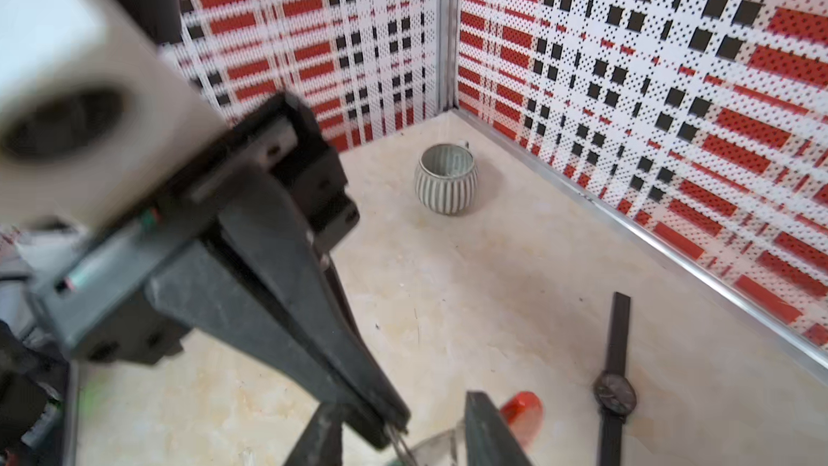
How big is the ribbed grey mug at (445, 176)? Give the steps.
True span ≈ 11.2 cm
Opposite edges: (443, 144), (448, 214)
Apparent span = √((448 − 443)² + (214 − 144)²) = 70 px
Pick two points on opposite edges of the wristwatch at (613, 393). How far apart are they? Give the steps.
True span ≈ 4.2 cm
Opposite edges: (594, 394), (635, 393)
Apparent span = √((635 − 594)² + (394 − 393)²) = 41 px
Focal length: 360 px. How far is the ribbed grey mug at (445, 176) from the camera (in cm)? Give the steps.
Distance = focal length × true span / apparent span = 360 × 11.2 / 70 = 57.6 cm
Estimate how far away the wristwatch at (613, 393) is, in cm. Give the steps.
Distance = focal length × true span / apparent span = 360 × 4.2 / 41 = 36.9 cm
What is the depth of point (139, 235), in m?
0.109
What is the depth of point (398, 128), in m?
0.855
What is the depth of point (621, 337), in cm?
42.6
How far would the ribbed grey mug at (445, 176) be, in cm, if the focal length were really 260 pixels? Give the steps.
Distance = focal length × true span / apparent span = 260 × 11.2 / 70 = 41.6 cm
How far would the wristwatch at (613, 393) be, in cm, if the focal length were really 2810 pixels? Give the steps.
Distance = focal length × true span / apparent span = 2810 × 4.2 / 41 = 287.9 cm
